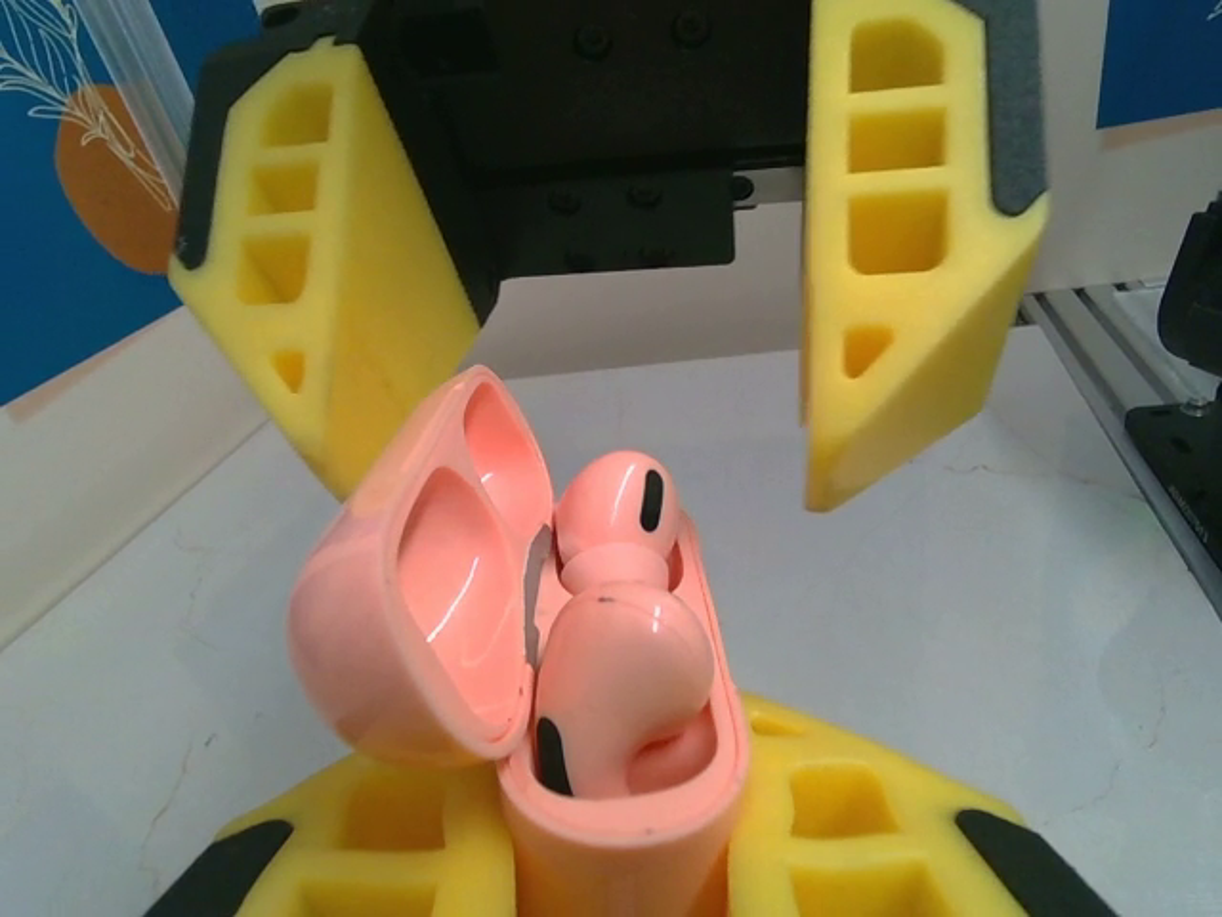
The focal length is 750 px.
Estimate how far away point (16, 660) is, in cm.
49.1
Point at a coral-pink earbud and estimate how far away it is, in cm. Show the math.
Location: (617, 514)
Edge pixels: (555, 525), (679, 517)
Size in the image = √((679 - 555)² + (525 - 517)²) = 124 px
True size ≈ 1.5 cm
Distance = focal length · true size / size in the image = 750 · 1.5 / 124 = 9.1 cm
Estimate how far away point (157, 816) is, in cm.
35.4
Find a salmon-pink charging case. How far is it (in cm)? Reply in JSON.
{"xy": [409, 629], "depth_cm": 5.1}
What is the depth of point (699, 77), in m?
0.126
